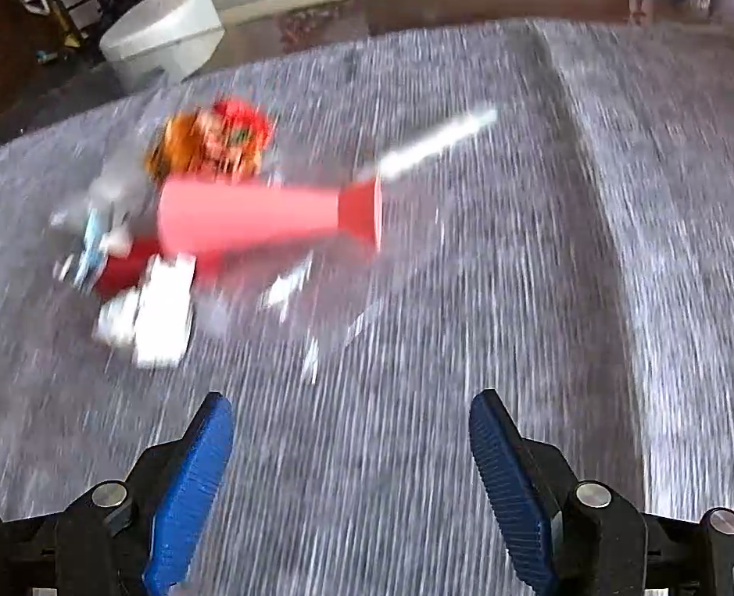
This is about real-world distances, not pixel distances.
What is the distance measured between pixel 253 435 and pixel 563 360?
4.73 inches

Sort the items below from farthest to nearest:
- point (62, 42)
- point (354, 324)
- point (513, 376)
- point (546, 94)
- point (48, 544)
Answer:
point (62, 42)
point (546, 94)
point (354, 324)
point (513, 376)
point (48, 544)

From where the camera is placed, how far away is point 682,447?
5.33 inches

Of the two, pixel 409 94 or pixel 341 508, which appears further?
pixel 409 94

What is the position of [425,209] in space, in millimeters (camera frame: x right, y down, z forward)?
(27, -41, 221)

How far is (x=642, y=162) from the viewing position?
8.25 inches

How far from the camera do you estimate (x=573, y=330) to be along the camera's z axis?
0.171m

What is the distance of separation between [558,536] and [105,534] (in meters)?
0.073

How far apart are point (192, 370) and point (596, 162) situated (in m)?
0.212

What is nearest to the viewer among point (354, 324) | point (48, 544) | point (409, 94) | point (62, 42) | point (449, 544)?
point (48, 544)

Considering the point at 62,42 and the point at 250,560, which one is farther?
the point at 62,42

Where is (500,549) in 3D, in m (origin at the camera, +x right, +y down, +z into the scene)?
(0.044, 0.081, 0.136)

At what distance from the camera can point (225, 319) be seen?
0.211 meters

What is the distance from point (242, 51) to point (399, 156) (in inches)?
9.54

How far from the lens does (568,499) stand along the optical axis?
0.075 meters

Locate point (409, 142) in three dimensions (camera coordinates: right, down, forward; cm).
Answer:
(2.3, -8.3, 24.9)

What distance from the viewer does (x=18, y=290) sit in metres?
0.264

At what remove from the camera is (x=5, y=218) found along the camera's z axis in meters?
0.324

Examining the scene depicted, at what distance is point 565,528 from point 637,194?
0.180m

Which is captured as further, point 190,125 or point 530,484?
point 190,125

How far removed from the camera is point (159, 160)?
20.8cm

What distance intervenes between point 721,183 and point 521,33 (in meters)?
0.176

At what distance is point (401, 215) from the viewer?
0.222 metres
